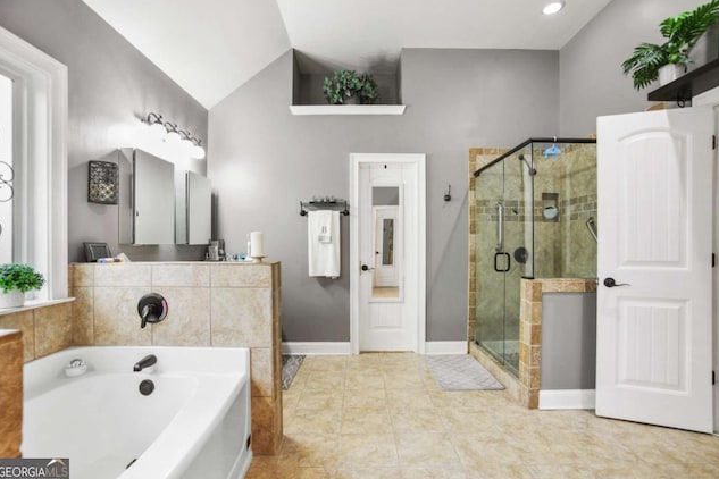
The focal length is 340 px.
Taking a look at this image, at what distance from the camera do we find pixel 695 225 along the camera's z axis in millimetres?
1996

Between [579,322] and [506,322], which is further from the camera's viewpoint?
[506,322]

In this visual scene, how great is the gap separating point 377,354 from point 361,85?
2.68 meters

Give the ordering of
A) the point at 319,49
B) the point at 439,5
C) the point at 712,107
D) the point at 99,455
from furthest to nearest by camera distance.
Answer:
the point at 319,49 > the point at 439,5 > the point at 712,107 > the point at 99,455

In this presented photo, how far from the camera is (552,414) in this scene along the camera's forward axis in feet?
7.34

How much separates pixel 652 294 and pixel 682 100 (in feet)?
4.04

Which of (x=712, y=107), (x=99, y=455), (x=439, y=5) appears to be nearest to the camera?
(x=99, y=455)

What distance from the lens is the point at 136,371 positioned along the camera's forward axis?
5.39ft

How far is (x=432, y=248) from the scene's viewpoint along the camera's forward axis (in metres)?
3.38

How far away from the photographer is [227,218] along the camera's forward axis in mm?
3430

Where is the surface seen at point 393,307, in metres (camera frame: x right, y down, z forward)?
(0.35, 0.70, 3.51)

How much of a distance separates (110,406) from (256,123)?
8.74ft

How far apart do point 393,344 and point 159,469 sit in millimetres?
2689

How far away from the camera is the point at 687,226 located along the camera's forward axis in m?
2.01

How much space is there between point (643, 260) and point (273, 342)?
228cm

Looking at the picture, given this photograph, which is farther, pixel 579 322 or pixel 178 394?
pixel 579 322

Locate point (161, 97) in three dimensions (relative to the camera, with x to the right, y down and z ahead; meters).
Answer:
(-1.55, -1.12, 2.65)

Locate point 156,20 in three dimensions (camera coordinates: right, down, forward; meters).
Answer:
(-1.35, -1.45, 2.24)

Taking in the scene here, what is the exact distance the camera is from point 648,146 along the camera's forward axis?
2080 millimetres

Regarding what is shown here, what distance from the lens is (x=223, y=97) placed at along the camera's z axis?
338cm

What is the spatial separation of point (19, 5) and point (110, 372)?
1761mm

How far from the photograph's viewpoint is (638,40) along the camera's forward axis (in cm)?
247
